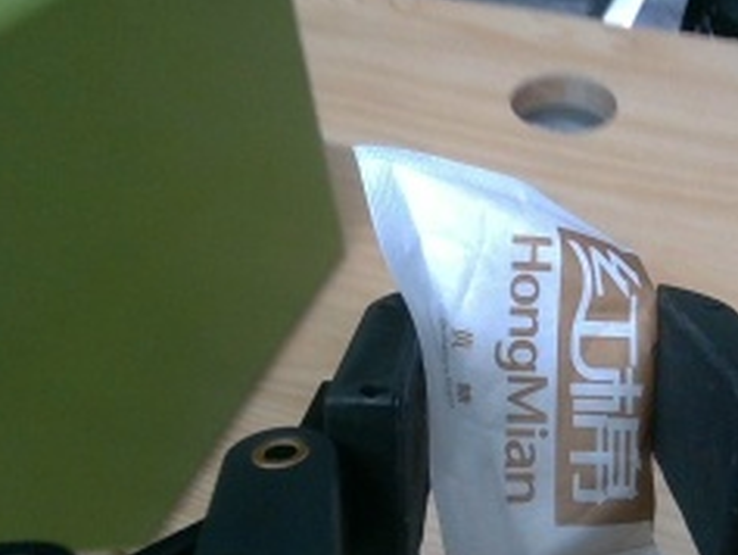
real distance the sachet near [540, 410] to point [412, 450] - 1.9 centimetres
camera-to-sachet near [540, 410] distance - 8.5 centimetres
lens-to-point [611, 406] distance - 8.5 centimetres
closest between point [191, 410] and point [633, 516] - point [633, 516]
Distance (point [611, 406], point [73, 291]) - 10.9 centimetres
point [369, 244] depth (from camera) - 26.1 centimetres
depth at point [412, 450] - 7.7 centimetres
point [434, 466] depth - 8.8 centimetres
